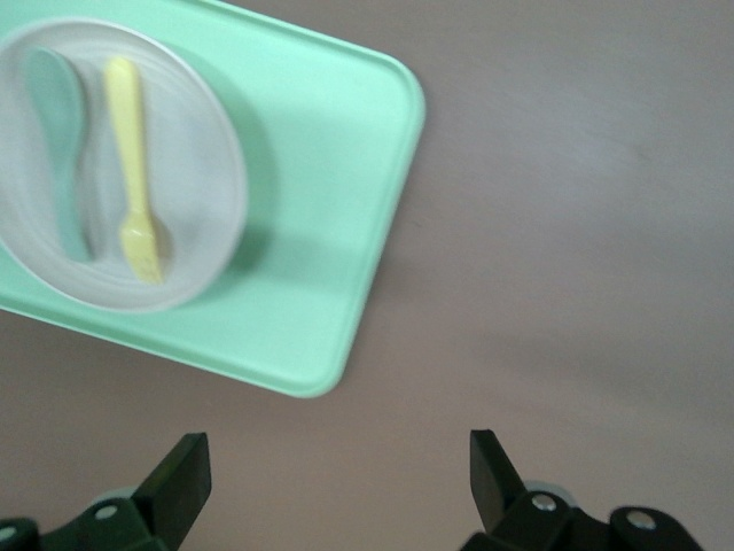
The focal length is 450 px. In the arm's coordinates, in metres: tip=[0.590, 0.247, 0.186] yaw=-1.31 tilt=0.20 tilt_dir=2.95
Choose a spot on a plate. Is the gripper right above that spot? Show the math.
Plate: at (197, 180)
Where the gripper would land: (374, 285)
Gap right in the picture ≈ -0.128 m
Gap up in the picture ≈ 0.080 m
Picture right, in the arm's axes = (cos(yaw), sin(yaw)) = (cos(-1.31), sin(-1.31)) = (0.258, -0.966)
Picture up, in the arm's axes = (-sin(yaw), cos(yaw)) = (0.966, 0.258)
Move = gap right × picture right + gap up × picture up = -0.128 × (0.258, -0.966) + 0.080 × (0.966, 0.258) = (0.044, 0.144) m
New position = tip + move = (0.590, 0.247) + (0.044, 0.144) = (0.634, 0.391) m
Distance to move = √(0.044² + 0.144²) = 0.151 m
Lined up (within 0.02 m)? 0.151 ≥ 0.02, so no
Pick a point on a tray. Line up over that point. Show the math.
Tray: at (325, 109)
Where the gripper would land: (374, 285)
Gap right in the picture ≈ -0.031 m
Gap up in the picture ≈ 0.126 m
Picture right, in the arm's axes = (cos(yaw), sin(yaw)) = (cos(-1.31), sin(-1.31)) = (0.258, -0.966)
Picture up, in the arm's axes = (-sin(yaw), cos(yaw)) = (0.966, 0.258)
Move = gap right × picture right + gap up × picture up = -0.031 × (0.258, -0.966) + 0.126 × (0.966, 0.258) = (0.114, 0.062) m
New position = tip + move = (0.590, 0.247) + (0.114, 0.062) = (0.704, 0.309) m
Distance to move = √(0.114² + 0.062²) = 0.130 m
Lined up to begin with (within 0.02 m)? 0.130 ≥ 0.02, so no
